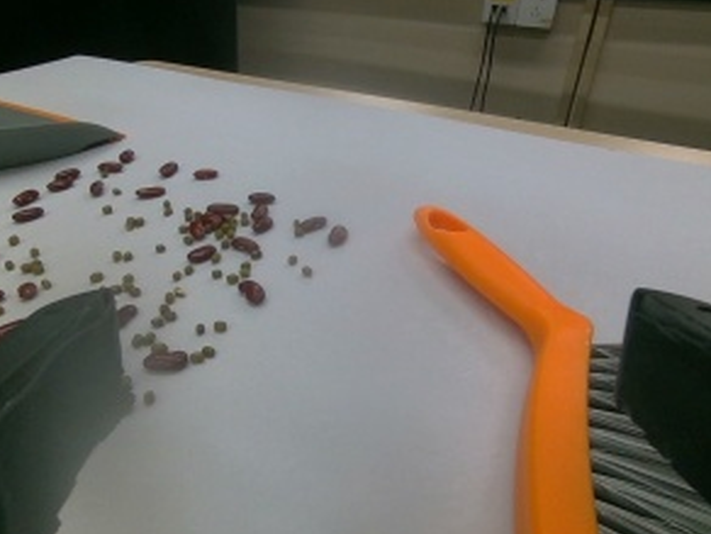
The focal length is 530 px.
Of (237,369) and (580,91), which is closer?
(237,369)

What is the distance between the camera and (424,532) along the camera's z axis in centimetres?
14.2

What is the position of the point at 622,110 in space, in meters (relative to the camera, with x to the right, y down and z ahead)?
(0.651, -0.382, 1.343)

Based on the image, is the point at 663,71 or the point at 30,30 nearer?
the point at 30,30

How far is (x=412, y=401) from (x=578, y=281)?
11.2 centimetres

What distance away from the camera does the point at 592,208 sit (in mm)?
312

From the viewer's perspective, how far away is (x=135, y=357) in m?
0.192

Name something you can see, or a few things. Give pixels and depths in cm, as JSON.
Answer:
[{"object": "handle", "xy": [495, 279], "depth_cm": 22.4}]

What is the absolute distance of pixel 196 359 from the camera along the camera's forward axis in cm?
19.1

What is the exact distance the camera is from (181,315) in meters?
0.213

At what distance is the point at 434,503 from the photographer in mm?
149

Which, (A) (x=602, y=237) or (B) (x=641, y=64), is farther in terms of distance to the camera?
(B) (x=641, y=64)

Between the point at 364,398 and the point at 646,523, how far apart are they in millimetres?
86

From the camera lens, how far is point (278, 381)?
185 mm

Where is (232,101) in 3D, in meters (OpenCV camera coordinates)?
(-0.112, -0.149, 0.472)

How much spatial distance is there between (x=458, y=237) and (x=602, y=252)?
0.080m

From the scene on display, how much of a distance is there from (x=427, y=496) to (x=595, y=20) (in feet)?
4.614

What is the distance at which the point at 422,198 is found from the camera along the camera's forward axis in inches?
12.39
